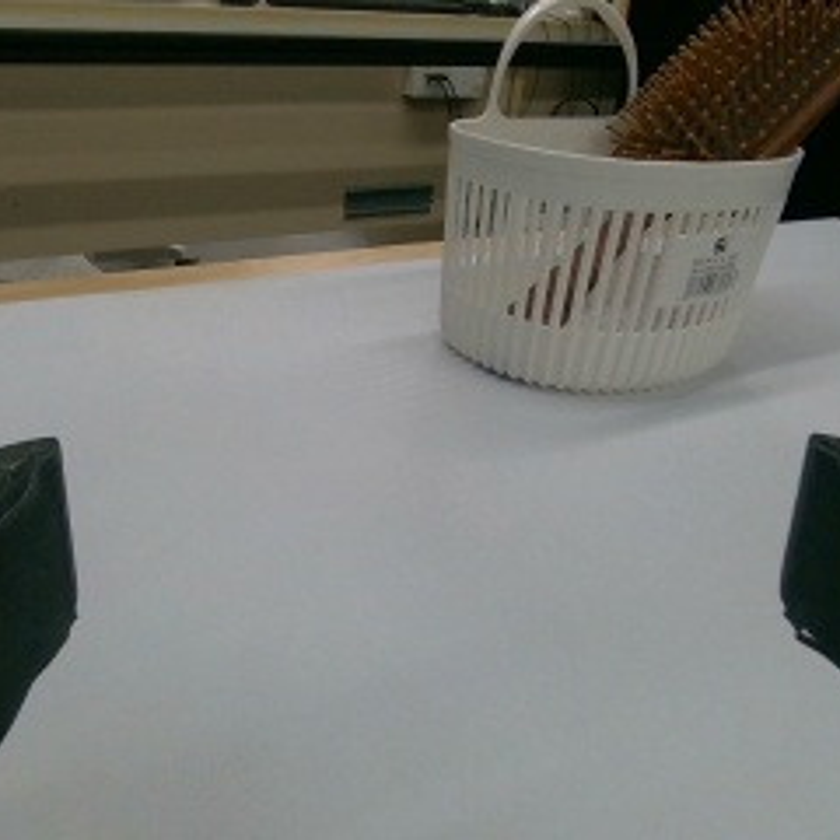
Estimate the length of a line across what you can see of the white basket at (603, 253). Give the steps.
Actual size ≈ 14.0 cm
Edges: (454, 151), (759, 265)
Apparent size = √((759 − 454)² + (265 − 151)²) = 326 px
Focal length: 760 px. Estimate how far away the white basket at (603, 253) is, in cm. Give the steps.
Distance from the camera = focal length × actual size ÷ apparent size = 760 × 14.0 ÷ 326 = 32.6 cm
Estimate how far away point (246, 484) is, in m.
0.266
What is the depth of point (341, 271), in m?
0.471
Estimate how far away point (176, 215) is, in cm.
146.3
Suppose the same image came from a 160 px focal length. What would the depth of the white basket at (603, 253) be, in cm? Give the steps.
Distance from the camera = focal length × actual size ÷ apparent size = 160 × 14.0 ÷ 326 = 6.9 cm
